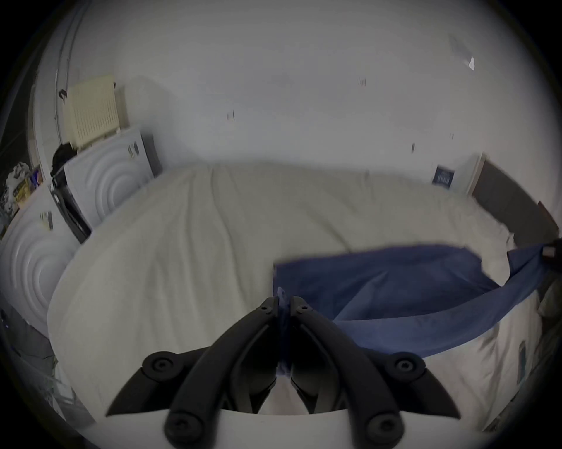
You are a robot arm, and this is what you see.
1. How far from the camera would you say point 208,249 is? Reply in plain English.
Roughly 0.353 meters from the viewpoint.
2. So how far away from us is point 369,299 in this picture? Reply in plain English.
The depth is 0.247 meters.
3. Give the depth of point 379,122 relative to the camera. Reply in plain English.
It's roughly 0.626 meters from the lens.
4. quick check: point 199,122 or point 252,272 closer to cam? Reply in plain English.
Point 252,272 is closer.
